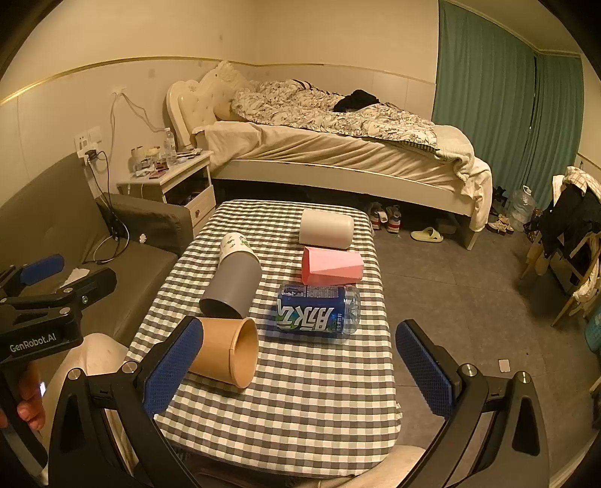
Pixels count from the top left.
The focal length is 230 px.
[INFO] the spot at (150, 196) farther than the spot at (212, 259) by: 506 mm.
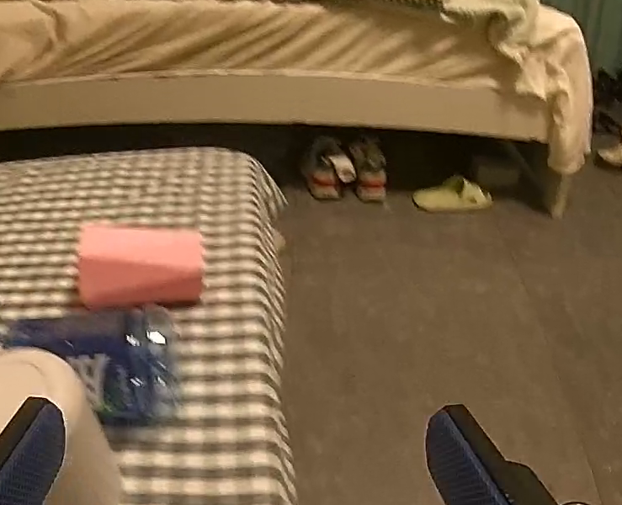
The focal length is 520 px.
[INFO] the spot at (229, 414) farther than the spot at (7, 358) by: 105 mm.
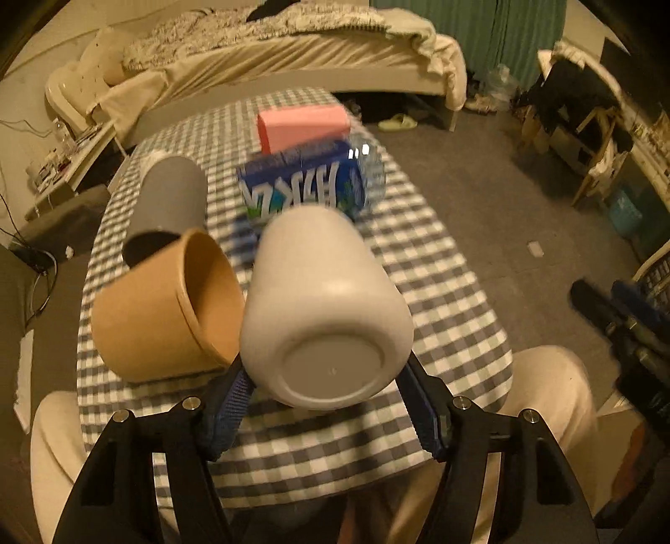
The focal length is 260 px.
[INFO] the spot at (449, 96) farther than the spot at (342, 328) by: 906 mm.
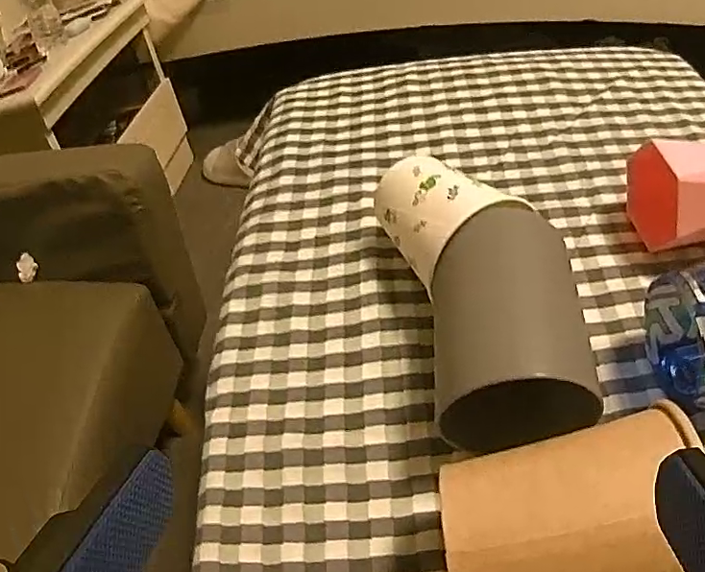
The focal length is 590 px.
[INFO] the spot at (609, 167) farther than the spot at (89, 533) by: 302 mm.
